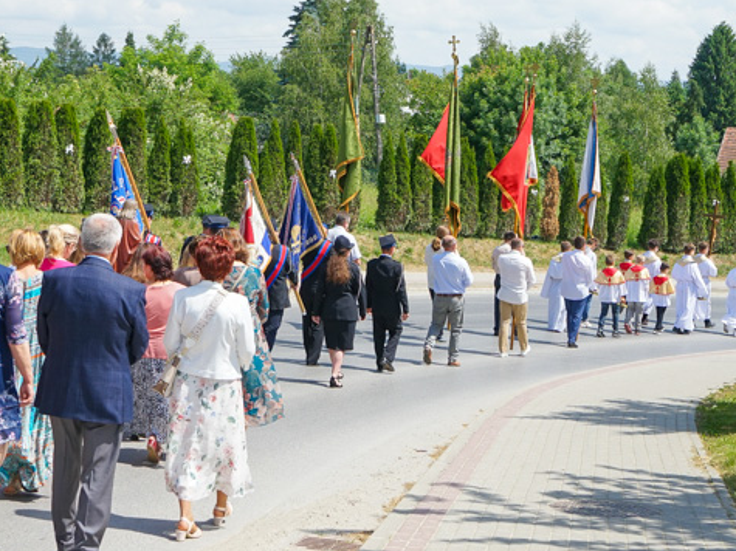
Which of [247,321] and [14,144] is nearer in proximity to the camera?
[247,321]

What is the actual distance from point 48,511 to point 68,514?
4.99 feet

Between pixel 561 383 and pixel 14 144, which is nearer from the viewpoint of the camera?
pixel 561 383

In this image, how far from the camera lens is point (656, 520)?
853 centimetres

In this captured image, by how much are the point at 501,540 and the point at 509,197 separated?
20.0 metres

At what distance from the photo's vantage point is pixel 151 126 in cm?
4820

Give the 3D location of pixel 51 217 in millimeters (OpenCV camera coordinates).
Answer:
(-7991, -1469, 30708)

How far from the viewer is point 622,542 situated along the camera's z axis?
25.5ft

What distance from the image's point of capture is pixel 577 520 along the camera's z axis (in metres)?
8.33

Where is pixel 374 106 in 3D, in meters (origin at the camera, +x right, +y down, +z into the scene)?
(0.33, -9.48, 68.96)

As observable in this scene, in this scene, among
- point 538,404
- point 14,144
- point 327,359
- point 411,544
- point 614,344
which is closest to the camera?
point 411,544

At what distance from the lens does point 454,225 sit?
81.8 ft

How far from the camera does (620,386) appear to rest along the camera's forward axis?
1647cm

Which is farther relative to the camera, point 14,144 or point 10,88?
point 10,88

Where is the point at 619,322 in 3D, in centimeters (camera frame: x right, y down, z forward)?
(531, 100, 2667)

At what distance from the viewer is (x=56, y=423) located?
21.7 ft

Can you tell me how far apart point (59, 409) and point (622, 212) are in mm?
38201

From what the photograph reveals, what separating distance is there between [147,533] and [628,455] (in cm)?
507

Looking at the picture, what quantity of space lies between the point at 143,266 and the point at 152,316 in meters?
0.38

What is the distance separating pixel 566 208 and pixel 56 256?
34.5 meters

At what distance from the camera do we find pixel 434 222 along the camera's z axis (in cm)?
3902

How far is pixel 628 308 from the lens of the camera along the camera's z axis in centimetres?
2535

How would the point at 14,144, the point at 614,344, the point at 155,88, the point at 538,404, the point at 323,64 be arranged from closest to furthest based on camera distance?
the point at 538,404
the point at 614,344
the point at 14,144
the point at 155,88
the point at 323,64
